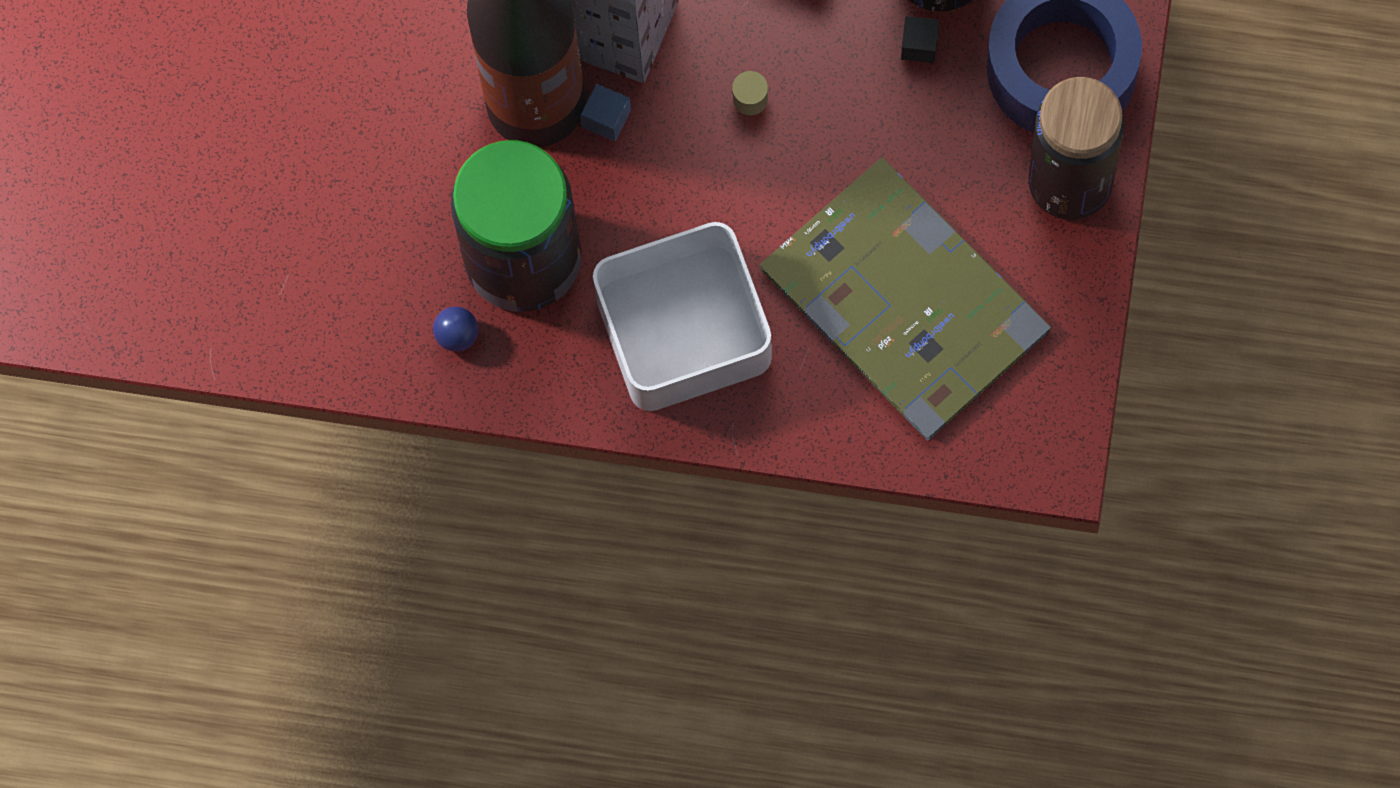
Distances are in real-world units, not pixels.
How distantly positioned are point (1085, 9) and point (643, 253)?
38.5 centimetres

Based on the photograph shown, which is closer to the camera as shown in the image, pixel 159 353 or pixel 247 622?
pixel 159 353

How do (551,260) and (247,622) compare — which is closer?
(551,260)

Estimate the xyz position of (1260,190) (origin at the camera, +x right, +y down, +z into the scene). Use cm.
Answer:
(52.5, -19.1, 408.9)

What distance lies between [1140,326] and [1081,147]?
0.928 m

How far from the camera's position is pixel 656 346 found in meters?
3.258

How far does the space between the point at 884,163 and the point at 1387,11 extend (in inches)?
39.74

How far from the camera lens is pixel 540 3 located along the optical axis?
3102mm

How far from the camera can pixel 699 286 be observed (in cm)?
327.1

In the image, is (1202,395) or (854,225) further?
(1202,395)

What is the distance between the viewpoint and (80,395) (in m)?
4.061

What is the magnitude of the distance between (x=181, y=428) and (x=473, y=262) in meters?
0.921

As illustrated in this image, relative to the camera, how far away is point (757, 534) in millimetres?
4005

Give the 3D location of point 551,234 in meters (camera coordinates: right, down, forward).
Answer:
(-0.107, -0.115, 3.149)

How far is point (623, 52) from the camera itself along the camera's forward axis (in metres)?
3.275

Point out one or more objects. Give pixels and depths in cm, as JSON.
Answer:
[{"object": "book", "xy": [905, 298], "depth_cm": 325.7}, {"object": "cube", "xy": [605, 112], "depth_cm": 328.7}]

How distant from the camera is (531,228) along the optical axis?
3134mm

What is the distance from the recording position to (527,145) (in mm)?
3153
